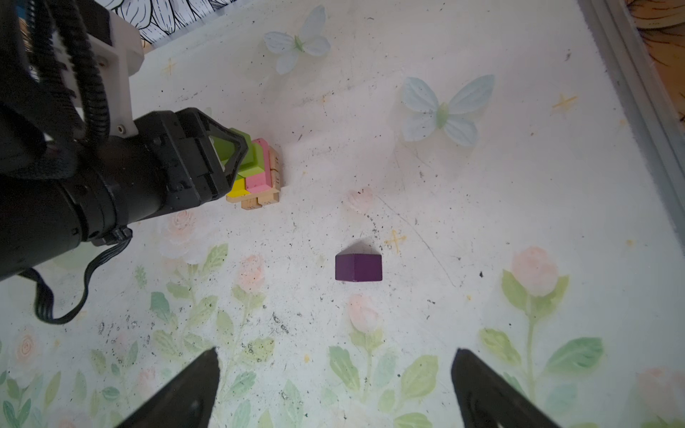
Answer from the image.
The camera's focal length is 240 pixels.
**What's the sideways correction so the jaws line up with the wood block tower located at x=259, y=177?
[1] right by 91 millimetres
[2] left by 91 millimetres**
2

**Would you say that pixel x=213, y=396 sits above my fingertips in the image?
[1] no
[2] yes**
1

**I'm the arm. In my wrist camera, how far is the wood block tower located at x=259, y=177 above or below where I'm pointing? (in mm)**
up by 5 millimetres

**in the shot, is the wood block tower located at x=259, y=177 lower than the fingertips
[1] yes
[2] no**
2

